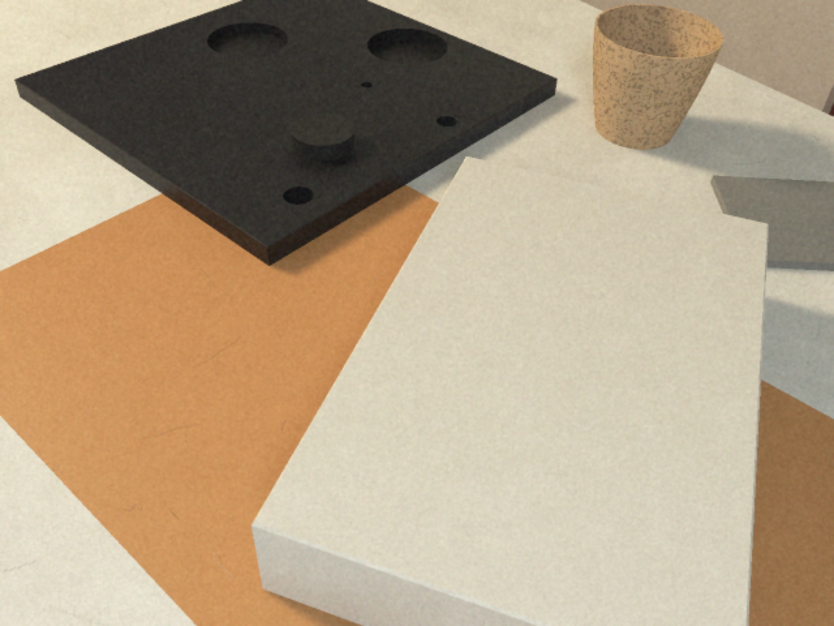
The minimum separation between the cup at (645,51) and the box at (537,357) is 88 mm.
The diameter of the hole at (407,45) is 49 mm.
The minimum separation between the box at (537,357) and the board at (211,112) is 38 mm.
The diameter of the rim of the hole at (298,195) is 14 mm.
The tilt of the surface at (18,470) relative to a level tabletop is 0 deg.
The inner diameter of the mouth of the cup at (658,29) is 62 mm.
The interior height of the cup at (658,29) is 53 mm.
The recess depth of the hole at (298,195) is 8 mm.
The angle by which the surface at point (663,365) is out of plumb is 90 deg.
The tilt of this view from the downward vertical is 47 deg.
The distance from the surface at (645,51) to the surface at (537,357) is 254 mm.
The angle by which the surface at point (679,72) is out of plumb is 7 deg.
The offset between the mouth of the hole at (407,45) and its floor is 8 mm.
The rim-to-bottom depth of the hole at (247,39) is 6 mm.
